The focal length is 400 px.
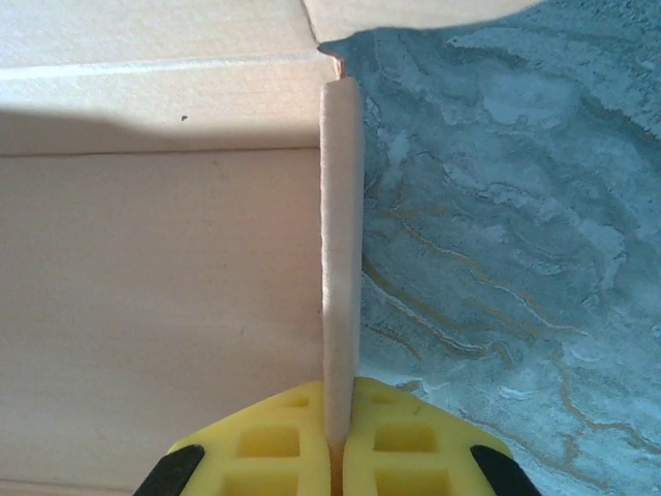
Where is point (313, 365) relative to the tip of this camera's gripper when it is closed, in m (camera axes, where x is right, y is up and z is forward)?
(-0.006, 0.004, 0.014)

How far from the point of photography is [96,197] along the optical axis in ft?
0.40

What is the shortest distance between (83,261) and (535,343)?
5.24 inches

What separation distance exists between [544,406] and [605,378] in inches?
0.69

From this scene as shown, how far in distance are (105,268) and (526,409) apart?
127mm

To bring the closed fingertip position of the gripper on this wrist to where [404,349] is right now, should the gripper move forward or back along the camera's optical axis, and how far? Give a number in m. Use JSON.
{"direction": "forward", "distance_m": 0.023}

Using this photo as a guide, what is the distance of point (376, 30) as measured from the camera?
0.385ft

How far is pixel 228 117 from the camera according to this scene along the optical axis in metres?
0.10

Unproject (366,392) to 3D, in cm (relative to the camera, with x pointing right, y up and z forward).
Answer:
(0.7, -3.0, 8.3)

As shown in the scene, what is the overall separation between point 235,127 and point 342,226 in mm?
51

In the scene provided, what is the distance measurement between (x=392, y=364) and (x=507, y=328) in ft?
0.11

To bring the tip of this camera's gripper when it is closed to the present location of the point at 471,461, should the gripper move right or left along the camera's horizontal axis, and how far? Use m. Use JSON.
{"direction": "right", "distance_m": 0.019}

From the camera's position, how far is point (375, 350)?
4.65 inches

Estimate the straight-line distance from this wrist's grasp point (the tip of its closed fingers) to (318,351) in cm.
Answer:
1.7

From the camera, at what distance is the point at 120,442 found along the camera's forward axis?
0.378ft

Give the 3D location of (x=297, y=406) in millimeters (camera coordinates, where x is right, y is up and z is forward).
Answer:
(-7, -31, 79)

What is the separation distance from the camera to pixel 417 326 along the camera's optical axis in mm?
116

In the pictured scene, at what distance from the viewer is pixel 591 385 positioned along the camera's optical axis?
0.356 feet

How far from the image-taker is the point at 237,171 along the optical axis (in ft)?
0.37

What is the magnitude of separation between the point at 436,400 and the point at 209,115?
98 millimetres

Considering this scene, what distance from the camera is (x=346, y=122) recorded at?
6.7cm

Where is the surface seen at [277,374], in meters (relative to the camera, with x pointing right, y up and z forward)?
(-0.015, -0.034, 0.109)
